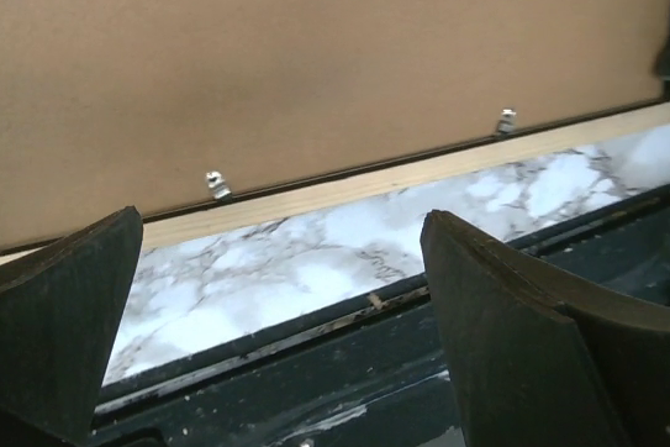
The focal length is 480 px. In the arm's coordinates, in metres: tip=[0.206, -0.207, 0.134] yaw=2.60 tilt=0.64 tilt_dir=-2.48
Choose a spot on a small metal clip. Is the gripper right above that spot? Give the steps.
Small metal clip: pixel (217, 184)
Where the gripper would land: (236, 141)
Offset right in the picture ≈ -0.011 m
Offset up in the picture ≈ -0.023 m
Picture right, in the arm's axes = (cos(yaw), sin(yaw)) = (cos(2.60), sin(2.60)) = (-0.857, 0.516)
Picture up, in the arm's axes = (-sin(yaw), cos(yaw)) = (-0.516, -0.857)
Move = offset right × picture right + offset up × picture up = -0.011 × (-0.857, 0.516) + (-0.023) × (-0.516, -0.857) = (0.021, 0.014) m
Target = tip + move = (0.206, -0.207) + (0.021, 0.014) = (0.227, -0.193) m
Distance to move = √(0.021² + 0.014²) = 0.025 m
Lined up (within 0.02 m)? 0.025 ≥ 0.02, so no
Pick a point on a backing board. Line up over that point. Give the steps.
Backing board: pixel (135, 27)
Where the gripper would land: (236, 141)
Offset right in the picture ≈ -0.045 m
Offset up in the picture ≈ 0.058 m
Picture right, in the arm's axes = (cos(yaw), sin(yaw)) = (cos(2.60), sin(2.60)) = (-0.857, 0.516)
Picture up, in the arm's axes = (-sin(yaw), cos(yaw)) = (-0.516, -0.857)
Move = offset right × picture right + offset up × picture up = -0.045 × (-0.857, 0.516) + 0.058 × (-0.516, -0.857) = (0.009, -0.073) m
Target = tip + move = (0.206, -0.207) + (0.009, -0.073) = (0.215, -0.280) m
Distance to move = √(0.009² + (-0.073)²) = 0.074 m
Lined up before the move (within 0.02 m)? 0.074 ≥ 0.02, so no
